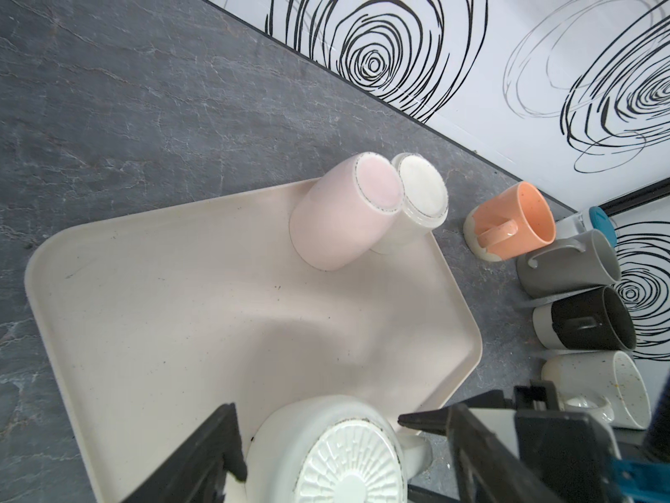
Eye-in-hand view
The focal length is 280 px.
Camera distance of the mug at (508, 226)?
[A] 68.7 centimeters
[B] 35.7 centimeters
[B] 35.7 centimeters

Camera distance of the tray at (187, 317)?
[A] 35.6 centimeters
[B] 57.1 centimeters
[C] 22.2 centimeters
[C] 22.2 centimeters

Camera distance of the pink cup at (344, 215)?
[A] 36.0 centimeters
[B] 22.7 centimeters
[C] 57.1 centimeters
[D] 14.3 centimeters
[B] 22.7 centimeters

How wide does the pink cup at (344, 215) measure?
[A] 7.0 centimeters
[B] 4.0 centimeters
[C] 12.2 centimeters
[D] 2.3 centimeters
[A] 7.0 centimeters

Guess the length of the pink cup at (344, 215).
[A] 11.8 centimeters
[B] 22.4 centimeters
[A] 11.8 centimeters

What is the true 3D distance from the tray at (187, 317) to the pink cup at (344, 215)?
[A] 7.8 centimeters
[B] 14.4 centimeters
[B] 14.4 centimeters

